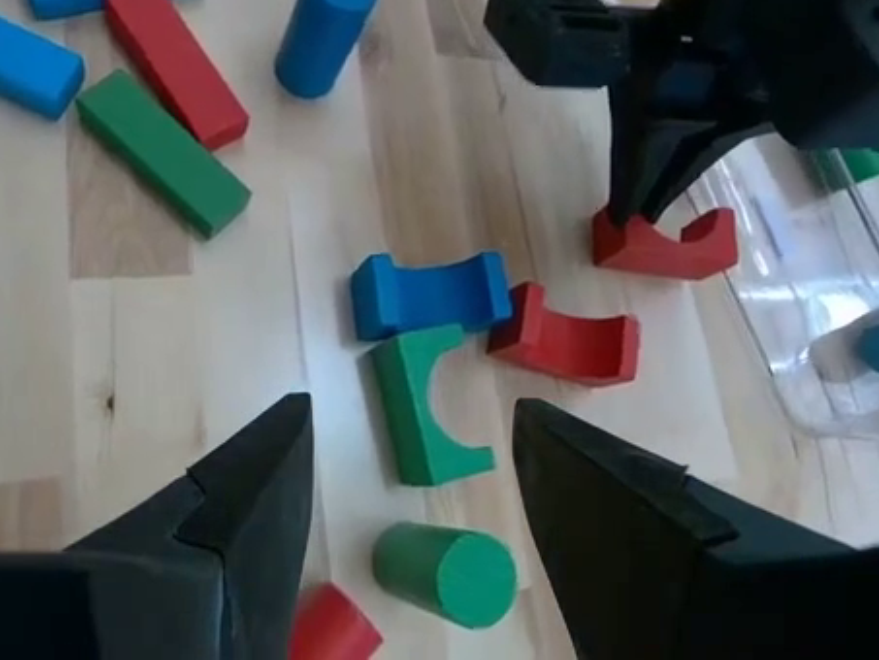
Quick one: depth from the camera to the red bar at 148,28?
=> 0.261 m
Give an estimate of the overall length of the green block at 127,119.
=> 0.075 m
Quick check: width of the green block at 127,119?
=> 0.026 m
